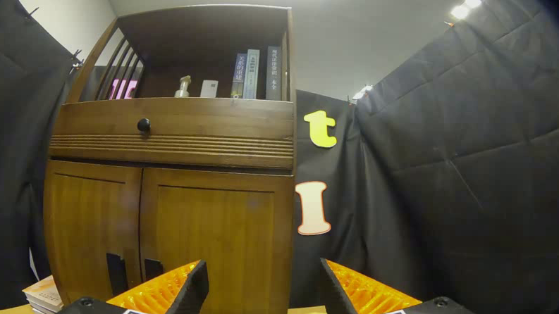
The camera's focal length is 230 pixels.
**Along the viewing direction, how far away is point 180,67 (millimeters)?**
Roughly 739 millimeters from the viewpoint.

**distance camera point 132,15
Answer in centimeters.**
Around 49 centimeters.

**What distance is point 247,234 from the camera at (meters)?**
Roughly 0.36 meters from the viewpoint.

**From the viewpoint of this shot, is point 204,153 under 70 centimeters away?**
Yes

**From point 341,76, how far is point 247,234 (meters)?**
Straight line: 1.50 meters.

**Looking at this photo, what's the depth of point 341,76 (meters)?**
Estimated at 1.51 meters.

